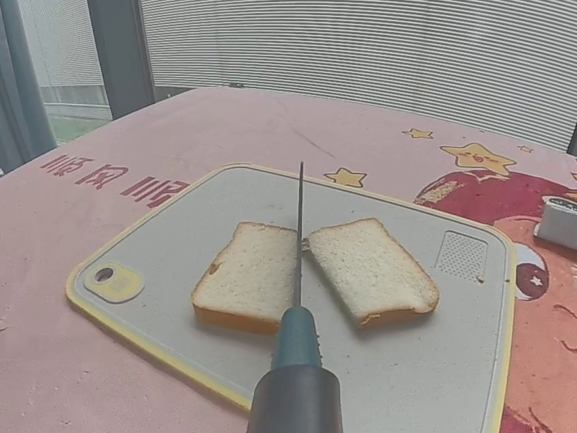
1. What's the actual width across the halves, in centimetres? Answer in a sentence.
In reality, the halves is 4.9 centimetres wide.
2. How much distance lies between the blade and the halves, point to point, in centimetres? Answer in a sentence.
As the crow flies, the blade to the halves is 4.1 centimetres.
